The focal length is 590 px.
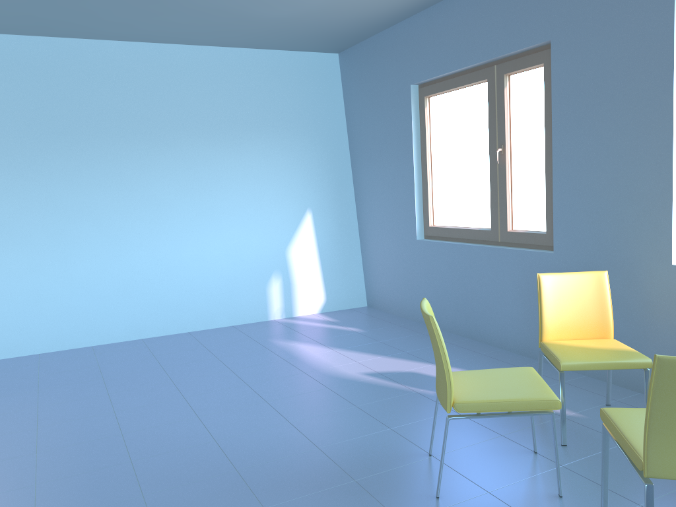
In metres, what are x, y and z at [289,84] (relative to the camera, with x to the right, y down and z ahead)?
(-0.46, -1.60, 5.56)

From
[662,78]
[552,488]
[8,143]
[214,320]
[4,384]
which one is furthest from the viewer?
[214,320]

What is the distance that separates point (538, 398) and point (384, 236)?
3.31 meters

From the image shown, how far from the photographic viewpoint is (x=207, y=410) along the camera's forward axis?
128 inches

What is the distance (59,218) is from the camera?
4.63 metres

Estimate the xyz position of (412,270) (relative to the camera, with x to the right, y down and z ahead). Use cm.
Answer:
(64, 15, 501)

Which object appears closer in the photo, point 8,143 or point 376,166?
point 8,143

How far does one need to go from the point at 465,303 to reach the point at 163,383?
2.22m

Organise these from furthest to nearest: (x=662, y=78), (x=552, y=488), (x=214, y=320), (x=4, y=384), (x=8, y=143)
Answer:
(x=214, y=320)
(x=8, y=143)
(x=4, y=384)
(x=662, y=78)
(x=552, y=488)

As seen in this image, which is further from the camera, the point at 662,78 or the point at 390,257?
the point at 390,257

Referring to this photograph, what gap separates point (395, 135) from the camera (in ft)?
16.5

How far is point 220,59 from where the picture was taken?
208 inches

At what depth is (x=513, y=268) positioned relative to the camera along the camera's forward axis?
3.91 meters

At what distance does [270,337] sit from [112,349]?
1.25 m

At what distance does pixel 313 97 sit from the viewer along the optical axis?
5664 millimetres

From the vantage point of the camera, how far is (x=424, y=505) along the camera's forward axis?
2.17 m

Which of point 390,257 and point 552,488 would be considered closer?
point 552,488

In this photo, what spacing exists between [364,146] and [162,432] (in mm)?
3389

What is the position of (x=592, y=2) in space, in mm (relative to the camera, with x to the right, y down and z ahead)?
(1377, -1359, 3167)

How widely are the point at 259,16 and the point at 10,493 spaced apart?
353 centimetres

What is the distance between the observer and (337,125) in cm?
576

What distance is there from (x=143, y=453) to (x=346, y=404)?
3.53ft

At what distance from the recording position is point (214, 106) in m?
5.23
